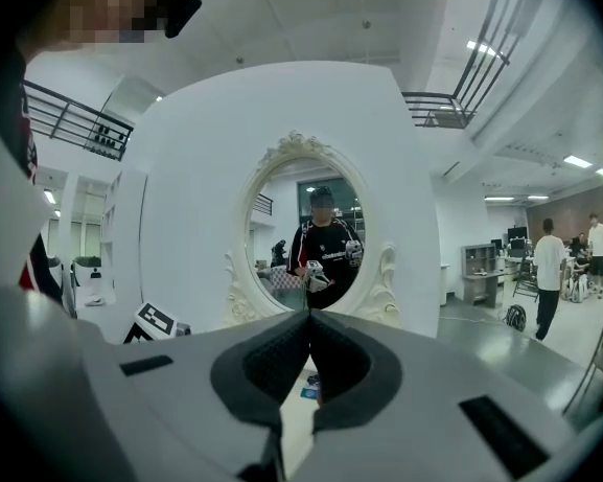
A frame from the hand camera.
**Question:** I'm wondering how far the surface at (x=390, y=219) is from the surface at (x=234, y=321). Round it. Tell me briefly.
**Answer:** About 70 centimetres.

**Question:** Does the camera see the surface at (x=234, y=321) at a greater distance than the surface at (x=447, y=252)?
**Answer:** no

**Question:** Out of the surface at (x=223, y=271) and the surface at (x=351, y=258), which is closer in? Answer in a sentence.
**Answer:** The surface at (x=351, y=258) sits closer.

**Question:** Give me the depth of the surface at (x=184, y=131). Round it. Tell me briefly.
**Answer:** Around 85 centimetres.

